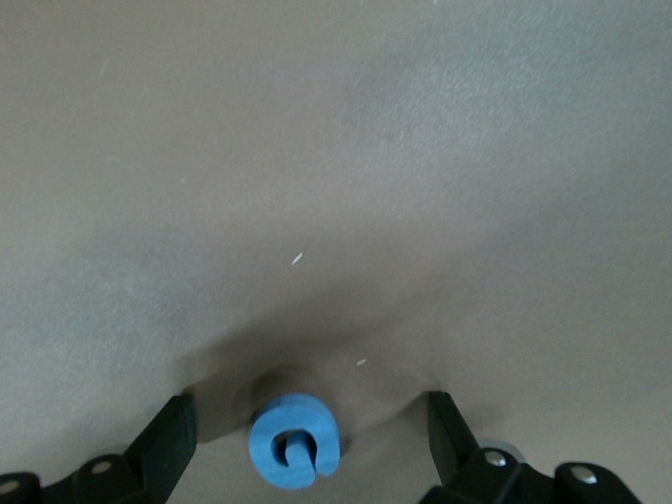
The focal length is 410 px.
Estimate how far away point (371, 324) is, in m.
0.142
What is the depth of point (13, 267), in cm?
14.1
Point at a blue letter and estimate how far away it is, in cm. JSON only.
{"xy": [295, 444], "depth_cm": 13.9}
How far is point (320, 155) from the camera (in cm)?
13.5
